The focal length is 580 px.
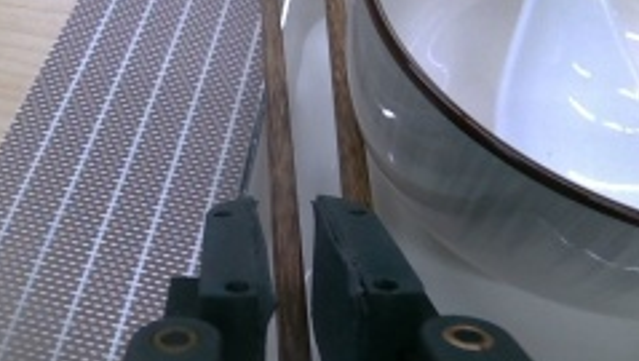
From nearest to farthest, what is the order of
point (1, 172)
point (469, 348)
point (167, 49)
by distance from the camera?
point (469, 348) < point (1, 172) < point (167, 49)

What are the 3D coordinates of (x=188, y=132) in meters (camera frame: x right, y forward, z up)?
(-0.038, 0.166, 0.014)

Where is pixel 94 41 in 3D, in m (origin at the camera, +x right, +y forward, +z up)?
(-0.073, 0.182, 0.045)

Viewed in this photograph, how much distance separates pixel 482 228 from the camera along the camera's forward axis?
0.104 meters

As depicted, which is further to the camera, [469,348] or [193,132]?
[193,132]

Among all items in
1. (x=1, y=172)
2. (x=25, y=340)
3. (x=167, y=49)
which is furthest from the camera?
(x=167, y=49)

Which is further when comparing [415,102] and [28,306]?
[28,306]

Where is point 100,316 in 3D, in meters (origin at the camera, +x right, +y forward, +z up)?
(-0.052, 0.132, -0.033)

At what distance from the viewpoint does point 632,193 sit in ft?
0.468

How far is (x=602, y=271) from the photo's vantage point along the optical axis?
97 millimetres

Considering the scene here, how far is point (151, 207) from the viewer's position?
0.494 feet

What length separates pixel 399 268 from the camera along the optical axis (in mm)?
82

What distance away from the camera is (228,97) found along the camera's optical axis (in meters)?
0.176

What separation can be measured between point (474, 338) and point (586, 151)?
0.087 m

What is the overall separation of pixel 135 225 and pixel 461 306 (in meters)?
0.083

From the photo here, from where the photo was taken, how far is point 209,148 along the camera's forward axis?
0.164 metres

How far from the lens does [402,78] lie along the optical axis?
0.098 m

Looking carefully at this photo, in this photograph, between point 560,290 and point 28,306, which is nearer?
point 560,290

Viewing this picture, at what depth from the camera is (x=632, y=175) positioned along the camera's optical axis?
14.4 centimetres

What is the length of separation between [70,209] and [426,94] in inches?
3.92

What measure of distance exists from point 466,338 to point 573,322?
87 mm

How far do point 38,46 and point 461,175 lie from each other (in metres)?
0.145

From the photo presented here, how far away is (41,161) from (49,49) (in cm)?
4.6
